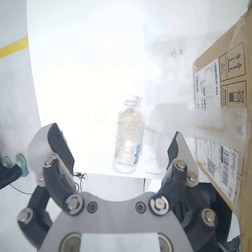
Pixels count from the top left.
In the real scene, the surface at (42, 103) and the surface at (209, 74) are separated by 43 centimetres, point to point.
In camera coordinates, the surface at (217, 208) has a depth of 64 centimetres.
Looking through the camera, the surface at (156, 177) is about 32 centimetres away.
